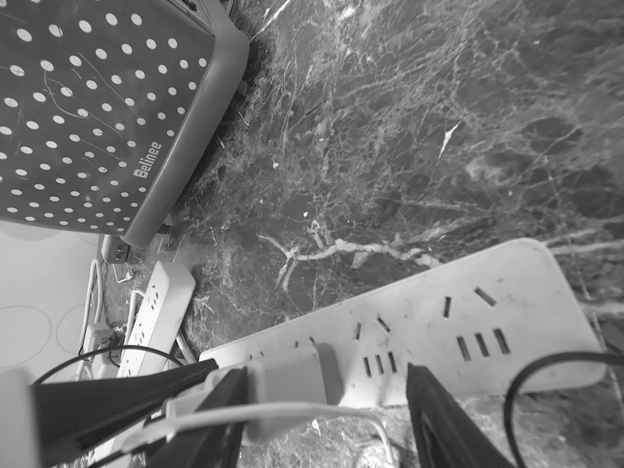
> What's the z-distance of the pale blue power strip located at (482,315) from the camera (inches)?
4.2 in.
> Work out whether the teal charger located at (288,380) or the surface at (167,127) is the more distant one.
The surface at (167,127).
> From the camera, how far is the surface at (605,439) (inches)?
3.3 in.
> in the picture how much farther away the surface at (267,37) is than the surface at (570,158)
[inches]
6.2 in.
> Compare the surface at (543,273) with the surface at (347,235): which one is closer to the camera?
The surface at (543,273).
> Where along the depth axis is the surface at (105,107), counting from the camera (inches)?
8.9 in.
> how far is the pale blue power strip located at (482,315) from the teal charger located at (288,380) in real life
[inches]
3.4 in.
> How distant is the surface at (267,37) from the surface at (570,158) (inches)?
10.3 in.
